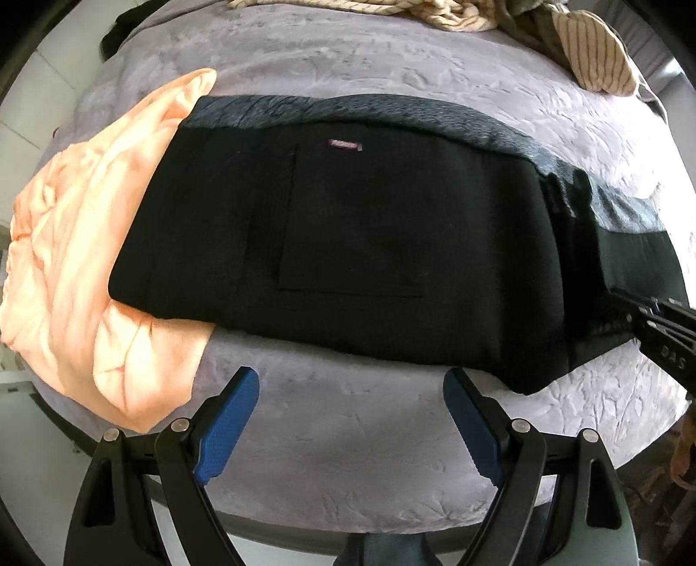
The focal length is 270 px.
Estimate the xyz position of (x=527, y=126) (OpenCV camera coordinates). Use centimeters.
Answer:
(18.1, -17.4, 19.0)

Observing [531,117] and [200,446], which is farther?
[531,117]

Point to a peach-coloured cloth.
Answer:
(73,243)

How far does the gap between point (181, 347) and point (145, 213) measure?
115 mm

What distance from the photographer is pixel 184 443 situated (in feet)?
0.209

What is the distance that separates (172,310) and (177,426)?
0.108 metres

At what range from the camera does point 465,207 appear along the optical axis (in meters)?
0.171

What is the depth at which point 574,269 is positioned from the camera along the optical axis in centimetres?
15.8

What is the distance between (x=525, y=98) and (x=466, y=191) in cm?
19.2

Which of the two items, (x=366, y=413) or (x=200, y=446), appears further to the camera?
(x=366, y=413)

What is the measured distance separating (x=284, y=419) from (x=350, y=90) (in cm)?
27.2

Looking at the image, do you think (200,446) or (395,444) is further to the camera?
(395,444)

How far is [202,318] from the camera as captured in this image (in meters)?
0.154

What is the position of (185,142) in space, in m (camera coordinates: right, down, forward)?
(-0.144, -0.134, 0.172)

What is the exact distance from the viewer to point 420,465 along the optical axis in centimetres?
15.7

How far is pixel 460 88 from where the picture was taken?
193 mm

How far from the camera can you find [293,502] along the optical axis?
15.2 centimetres

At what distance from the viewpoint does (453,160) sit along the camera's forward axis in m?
0.173

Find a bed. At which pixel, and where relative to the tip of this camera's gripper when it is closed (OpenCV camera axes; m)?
(348,435), offset (-0.002, 0.055, 0.027)
